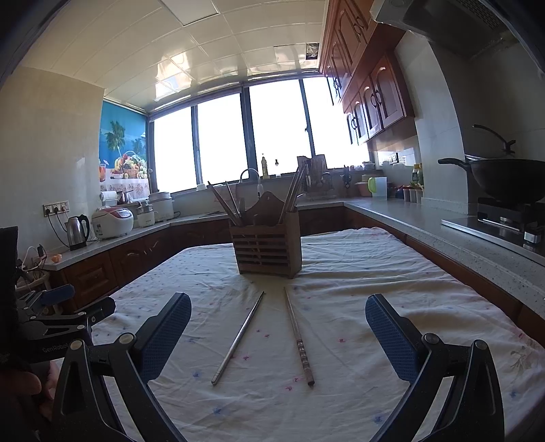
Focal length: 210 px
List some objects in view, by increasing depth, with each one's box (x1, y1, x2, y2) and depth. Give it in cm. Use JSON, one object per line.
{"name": "brown wooden chopstick", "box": [284, 287, 315, 386], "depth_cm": 19.1}
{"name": "wooden utensil holder", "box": [230, 208, 302, 278], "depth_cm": 44.1}
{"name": "white rice cooker", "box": [91, 207, 134, 239], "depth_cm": 109.9}
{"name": "white rice cooker", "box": [149, 192, 174, 222], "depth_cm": 188.4}

